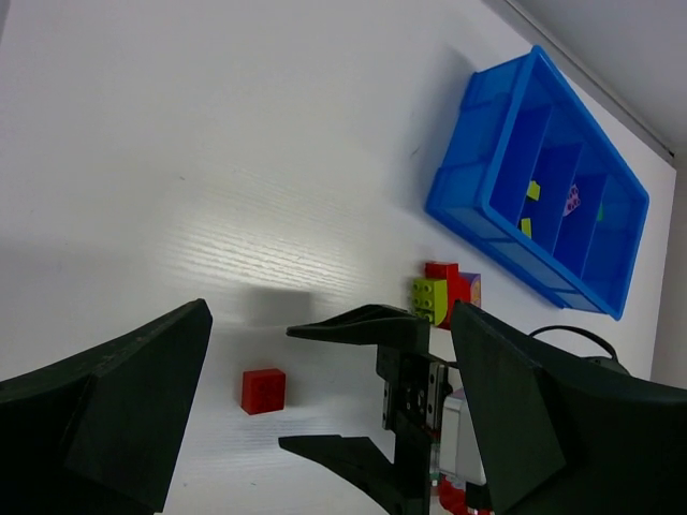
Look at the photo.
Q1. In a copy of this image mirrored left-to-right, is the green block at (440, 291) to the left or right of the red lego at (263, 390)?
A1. left

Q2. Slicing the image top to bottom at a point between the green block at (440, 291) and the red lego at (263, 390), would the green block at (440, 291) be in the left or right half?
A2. right

